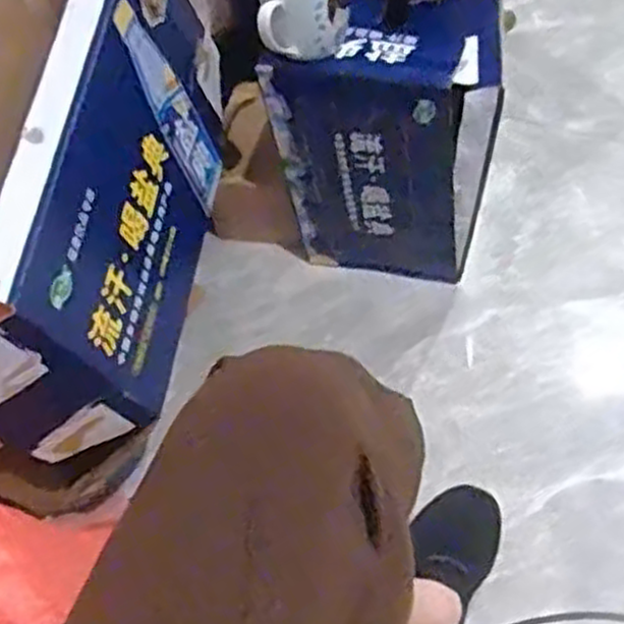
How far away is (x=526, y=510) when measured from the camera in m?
0.85

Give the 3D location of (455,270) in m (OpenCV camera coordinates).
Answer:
(0.174, -0.051, 0.985)

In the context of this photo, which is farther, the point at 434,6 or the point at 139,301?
the point at 434,6

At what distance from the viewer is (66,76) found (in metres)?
0.67

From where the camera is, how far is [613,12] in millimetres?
1302

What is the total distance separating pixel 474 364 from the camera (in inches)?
37.25

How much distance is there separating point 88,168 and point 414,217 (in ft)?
1.28

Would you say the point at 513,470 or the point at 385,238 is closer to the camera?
the point at 513,470

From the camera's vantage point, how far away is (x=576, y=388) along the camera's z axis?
3.029ft

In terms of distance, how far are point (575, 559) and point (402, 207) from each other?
1.355 ft

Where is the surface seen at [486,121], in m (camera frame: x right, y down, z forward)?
(0.170, -0.186, 0.794)

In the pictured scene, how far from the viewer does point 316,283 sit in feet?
3.44

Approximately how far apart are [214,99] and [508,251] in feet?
1.34

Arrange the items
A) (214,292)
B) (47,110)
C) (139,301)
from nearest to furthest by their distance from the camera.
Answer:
(47,110)
(139,301)
(214,292)

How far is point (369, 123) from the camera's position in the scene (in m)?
0.82

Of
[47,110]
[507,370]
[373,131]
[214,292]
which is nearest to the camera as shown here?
[47,110]

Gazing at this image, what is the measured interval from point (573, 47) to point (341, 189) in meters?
0.57

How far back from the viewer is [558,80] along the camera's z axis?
120.1 cm

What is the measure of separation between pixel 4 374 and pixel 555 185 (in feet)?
2.50

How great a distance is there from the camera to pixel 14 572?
0.57 m

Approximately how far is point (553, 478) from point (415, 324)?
24.7cm

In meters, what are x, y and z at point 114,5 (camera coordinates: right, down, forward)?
(-0.172, -0.268, 0.719)
